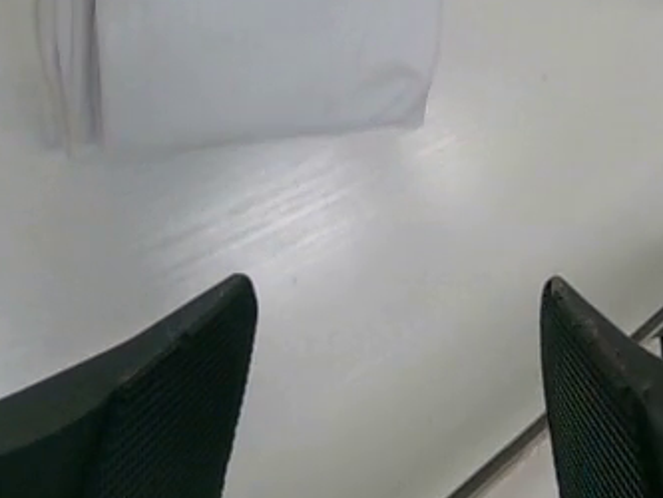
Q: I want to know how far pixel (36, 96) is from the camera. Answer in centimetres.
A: Around 26.6 centimetres
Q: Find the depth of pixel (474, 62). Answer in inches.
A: Around 14.6 inches
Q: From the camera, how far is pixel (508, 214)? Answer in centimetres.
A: Around 40.9 centimetres
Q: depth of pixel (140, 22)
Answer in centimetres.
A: Around 25.5 centimetres
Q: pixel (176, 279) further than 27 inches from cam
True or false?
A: False
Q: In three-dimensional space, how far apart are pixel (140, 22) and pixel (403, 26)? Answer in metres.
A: Around 0.111 metres
